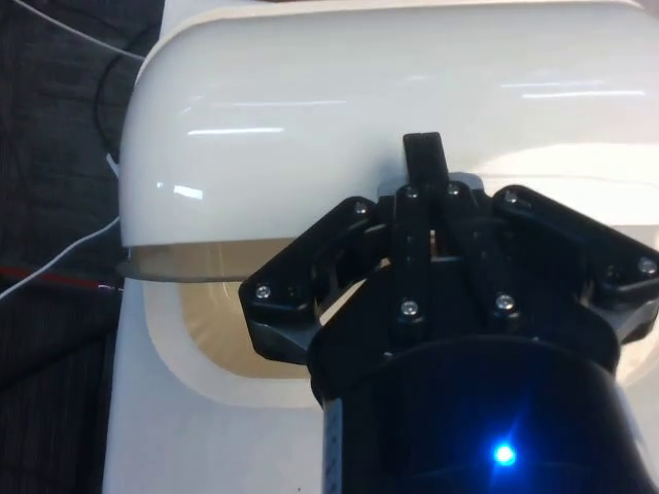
Estimate the distance between the camera and the lid @ (360,93). I need it in mm. Leave out the unit. 277
What distance separates pixel (39,24) from the camera (mm)? Leave out the unit. 1340
What is the Euclidean distance between the lid @ (360,93) and pixel (312,93) (mm)? Leave out the unit. 22
Camera-to-pixel (228,466) range (mm)? Leave out the unit. 571
I want to know how far pixel (228,466) is from pixel (39,24). I need it in mm. Leave out the unit. 1157
